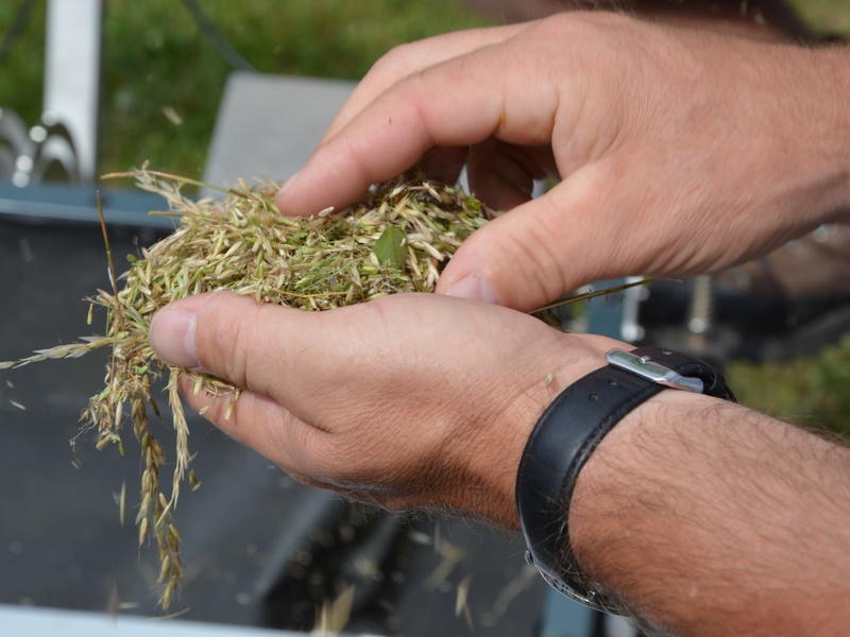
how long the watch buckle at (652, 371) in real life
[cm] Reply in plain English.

The length of the watch buckle at (652, 371) is about 2.6 cm.

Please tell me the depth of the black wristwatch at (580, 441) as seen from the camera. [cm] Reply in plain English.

Looking through the camera, the black wristwatch at (580, 441) is about 32.4 cm away.

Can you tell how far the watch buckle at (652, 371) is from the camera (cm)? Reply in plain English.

Looking through the camera, the watch buckle at (652, 371) is about 34.1 cm away.

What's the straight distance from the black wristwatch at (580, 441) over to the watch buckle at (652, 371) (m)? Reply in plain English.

The estimated distance from the watch buckle at (652, 371) to the black wristwatch at (580, 441) is 0.030 m.

